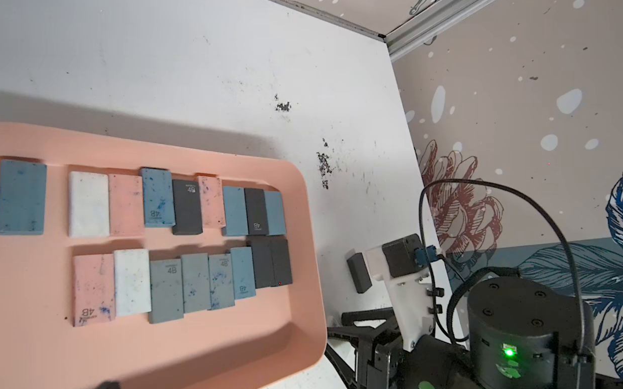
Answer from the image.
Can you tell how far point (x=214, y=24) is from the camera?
Roughly 37.1 cm.

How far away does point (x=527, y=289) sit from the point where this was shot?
Roughly 25.1 cm.

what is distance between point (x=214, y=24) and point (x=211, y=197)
Roughly 19.1 cm.

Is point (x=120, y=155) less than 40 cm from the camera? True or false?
True.

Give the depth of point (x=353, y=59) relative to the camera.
Roughly 57.7 cm.

